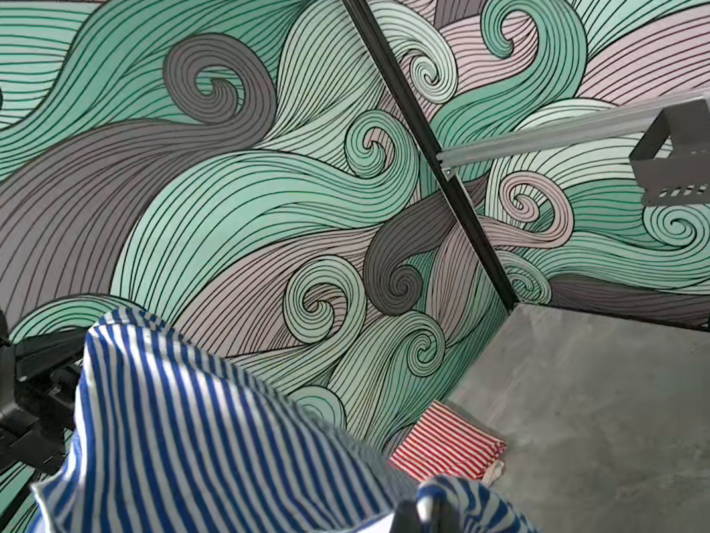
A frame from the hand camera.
the spot at pixel [433, 310] z-depth: 100.4cm
distance from camera to the spot at pixel [376, 240]: 92.2cm
measured depth of the spot at pixel [2, 391]: 34.4cm
closer to camera (the spot at pixel [424, 137] vs the spot at pixel [514, 492]): The spot at pixel [514, 492]
the spot at pixel [433, 310] to the spot at pixel [376, 240] straight line: 21.2cm
